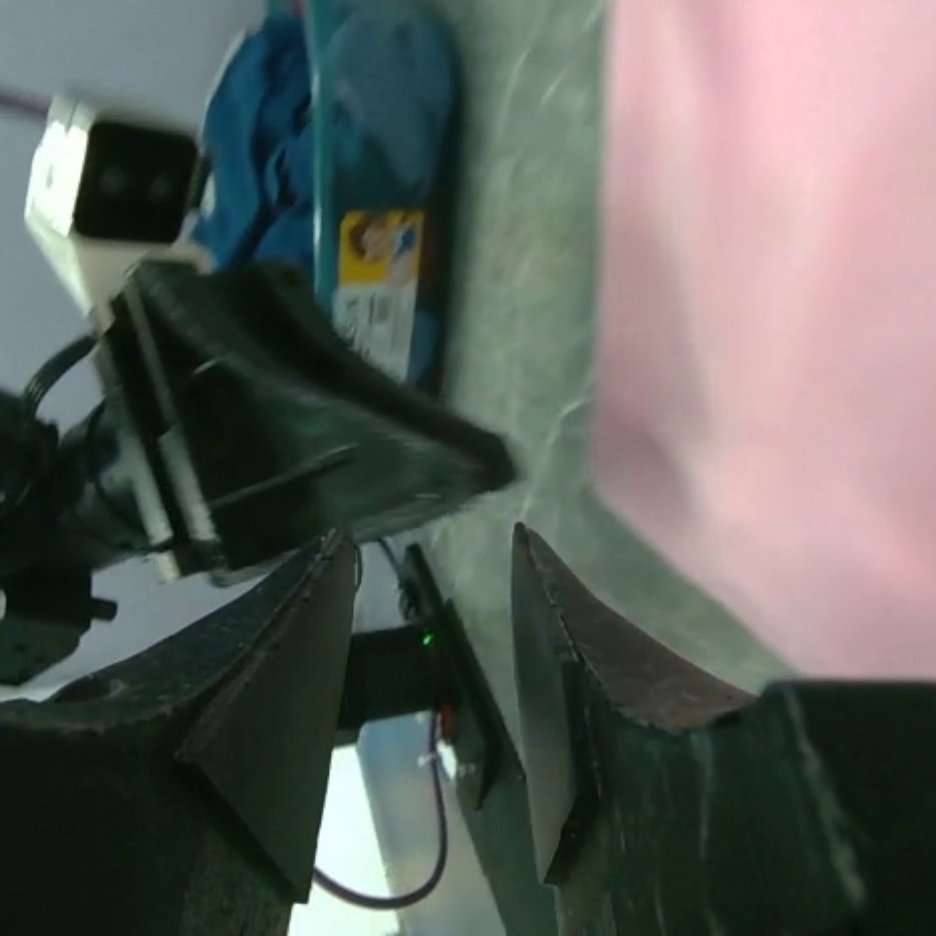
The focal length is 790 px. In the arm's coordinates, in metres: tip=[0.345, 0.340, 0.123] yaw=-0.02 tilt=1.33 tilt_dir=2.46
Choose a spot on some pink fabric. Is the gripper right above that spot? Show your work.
Pink fabric: at (840, 408)
Where the gripper would land: (809, 507)
Error right in the image ≈ 0.005 m
Error up in the image ≈ 0.023 m
Image right, in the arm's axes = (cos(yaw), sin(yaw)) = (cos(-0.02), sin(-0.02)) = (1.000, -0.020)
Image up, in the arm's axes = (-sin(yaw), cos(yaw)) = (0.020, 1.000)
Move = error right × image right + error up × image up = 0.005 × (1.000, -0.020) + 0.023 × (0.020, 1.000) = (0.005, 0.023) m
Goal = tip + move = (0.345, 0.340) + (0.005, 0.023) = (0.350, 0.363) m
Length of the move = √(0.005² + 0.023²) = 0.024 m
Lined up (within 0.02 m)? 0.024 ≥ 0.02, so no
